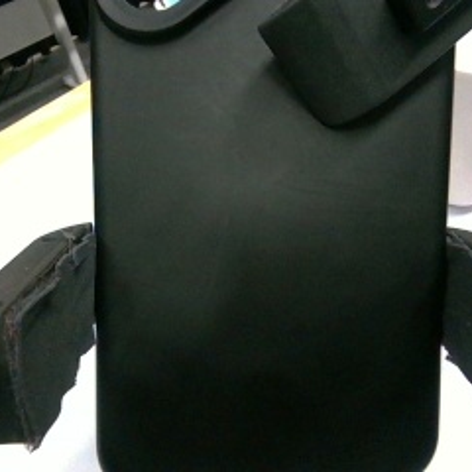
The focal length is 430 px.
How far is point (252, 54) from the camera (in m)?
0.078
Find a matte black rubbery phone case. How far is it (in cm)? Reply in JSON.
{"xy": [272, 213], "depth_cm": 8.1}
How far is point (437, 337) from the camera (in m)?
0.086
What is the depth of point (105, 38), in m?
0.083
